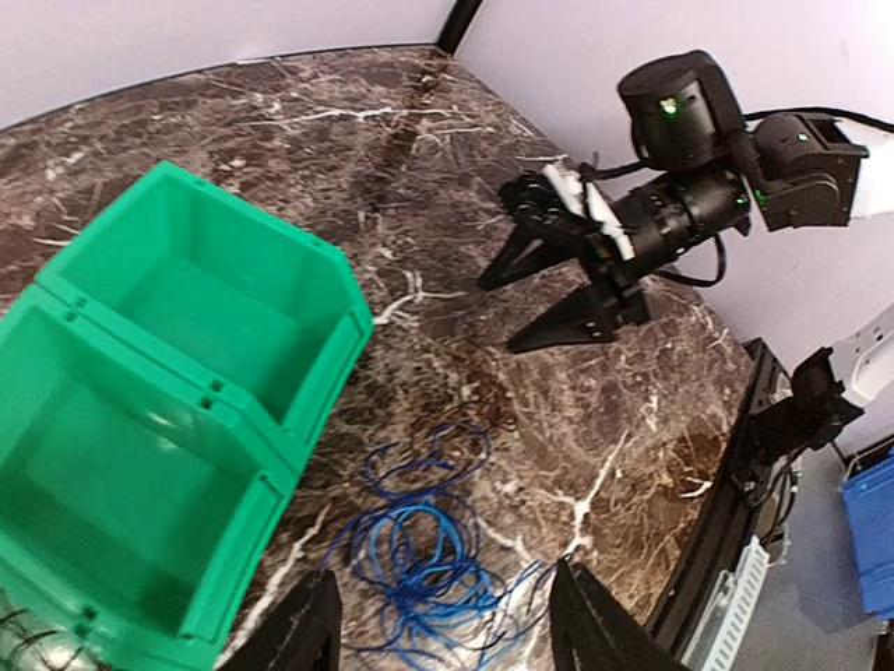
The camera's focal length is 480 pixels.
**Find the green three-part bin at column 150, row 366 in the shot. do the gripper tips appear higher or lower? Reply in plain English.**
The gripper tips are lower in the shot.

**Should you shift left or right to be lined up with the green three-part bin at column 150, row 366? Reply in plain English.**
Easy: left.

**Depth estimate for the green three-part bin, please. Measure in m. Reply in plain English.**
It's roughly 0.200m from the lens.

